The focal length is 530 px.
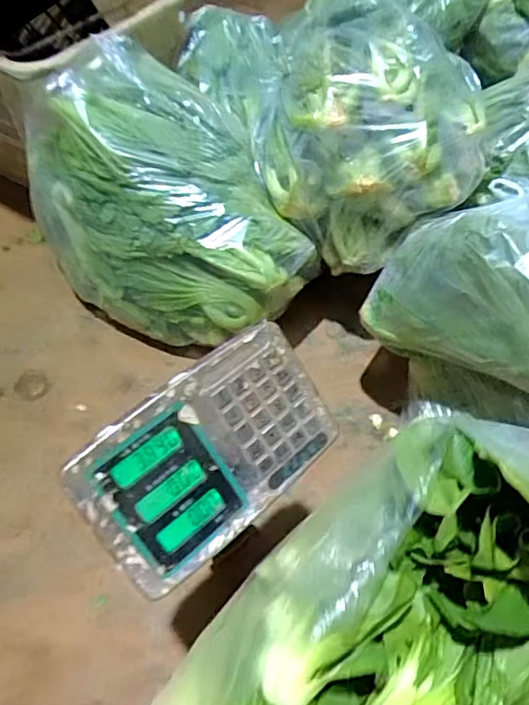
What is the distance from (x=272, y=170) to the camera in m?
0.871

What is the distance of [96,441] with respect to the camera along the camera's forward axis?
43.2 cm

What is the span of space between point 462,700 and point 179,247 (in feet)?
2.288

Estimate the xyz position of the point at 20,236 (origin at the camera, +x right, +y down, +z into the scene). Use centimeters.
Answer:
(-53.8, -25.7, 115.8)

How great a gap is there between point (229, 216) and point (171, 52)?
52.3 centimetres

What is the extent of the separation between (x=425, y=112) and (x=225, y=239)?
352mm

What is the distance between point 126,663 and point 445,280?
2.159ft

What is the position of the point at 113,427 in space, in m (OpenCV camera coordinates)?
(-0.126, 0.063, 0.439)

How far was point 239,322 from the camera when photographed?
91.6 cm

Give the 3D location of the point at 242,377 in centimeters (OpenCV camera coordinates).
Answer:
(-2.1, 2.3, 49.2)

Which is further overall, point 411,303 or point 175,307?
point 175,307

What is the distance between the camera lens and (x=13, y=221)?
1.164m

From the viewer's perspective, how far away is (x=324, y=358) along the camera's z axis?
0.995 metres

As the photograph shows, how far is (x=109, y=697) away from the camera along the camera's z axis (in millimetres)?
686

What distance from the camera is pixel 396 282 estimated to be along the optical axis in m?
0.741

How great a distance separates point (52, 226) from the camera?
974mm

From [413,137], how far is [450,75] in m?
0.157

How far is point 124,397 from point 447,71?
0.749m

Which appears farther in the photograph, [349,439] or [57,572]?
[349,439]

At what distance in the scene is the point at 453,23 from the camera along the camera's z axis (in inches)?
45.70

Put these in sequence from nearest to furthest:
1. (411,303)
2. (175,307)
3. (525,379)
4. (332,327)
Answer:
1. (525,379)
2. (411,303)
3. (175,307)
4. (332,327)

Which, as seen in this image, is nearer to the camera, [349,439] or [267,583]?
[267,583]

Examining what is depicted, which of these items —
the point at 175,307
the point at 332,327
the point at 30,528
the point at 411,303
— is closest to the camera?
the point at 411,303
